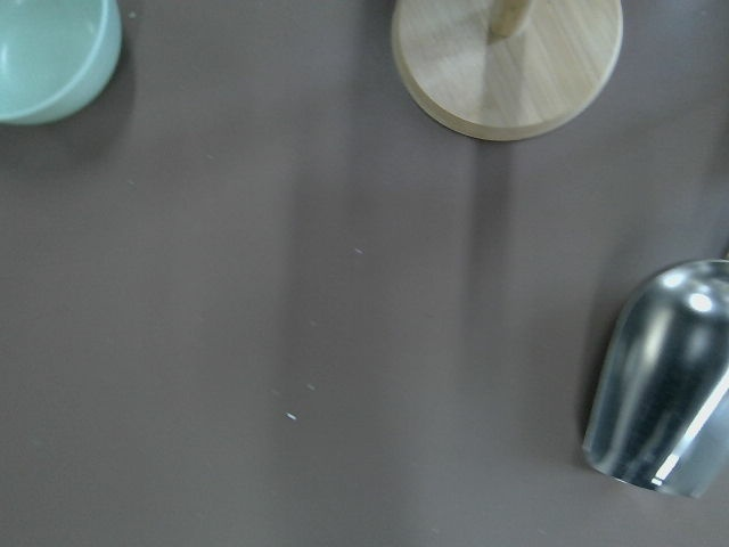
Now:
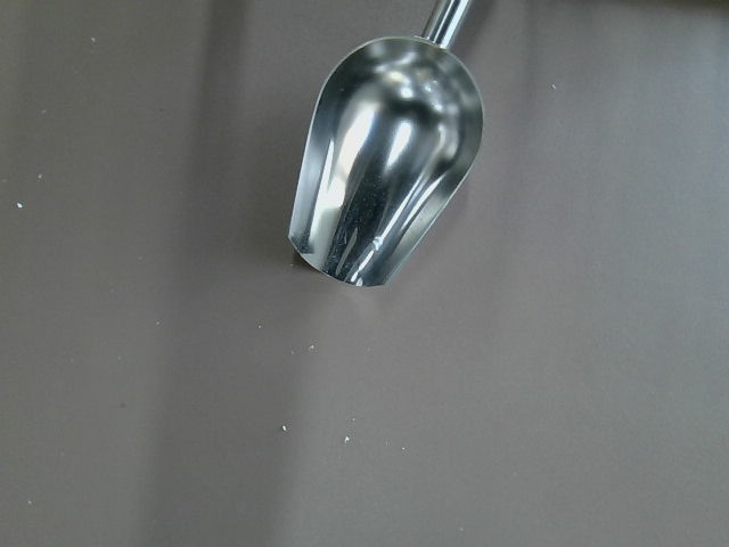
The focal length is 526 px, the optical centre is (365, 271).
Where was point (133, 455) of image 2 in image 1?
out of view
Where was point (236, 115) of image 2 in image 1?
[503, 318]
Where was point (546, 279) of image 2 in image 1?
out of view
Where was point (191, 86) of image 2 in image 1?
[457, 291]
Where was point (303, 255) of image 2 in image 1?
[596, 465]
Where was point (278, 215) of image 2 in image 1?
[553, 416]
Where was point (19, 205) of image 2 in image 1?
[291, 416]
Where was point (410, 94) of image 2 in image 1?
[709, 307]
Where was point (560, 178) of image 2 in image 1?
out of view
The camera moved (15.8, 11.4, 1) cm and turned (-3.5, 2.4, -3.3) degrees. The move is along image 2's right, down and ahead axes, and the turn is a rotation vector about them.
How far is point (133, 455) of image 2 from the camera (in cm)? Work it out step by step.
In image 1: out of view, so can't triangulate
Depth by eye ≈ 34.0 cm
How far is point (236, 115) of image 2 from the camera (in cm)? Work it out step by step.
In image 1: (503, 318)
Lens distortion: small
With the camera's turn undone = (503, 318) rotated by (3.5, -2.4, 3.3) degrees = (477, 293)
Shift in x = 477 - 236 = 241 px
Pixels from centre = 477 - 365 = 112 px
Depth = (focal length * move right - pixels from centre * move ahead) / shift = (526 * 15.8 - 112 * 1) / 241 = (8310.8 - 112) / 241 = 8198.8 / 241 = 34.0 cm
